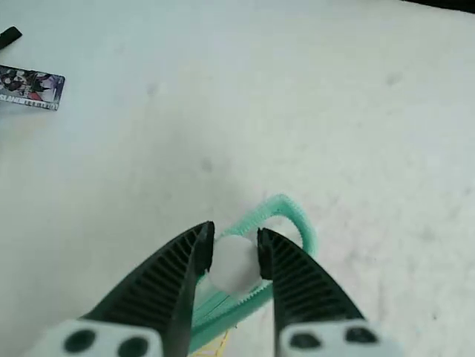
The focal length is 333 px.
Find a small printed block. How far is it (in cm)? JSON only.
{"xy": [29, 88], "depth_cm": 41.3}
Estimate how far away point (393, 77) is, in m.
0.363
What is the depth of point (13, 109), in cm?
42.4
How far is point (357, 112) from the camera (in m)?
0.358
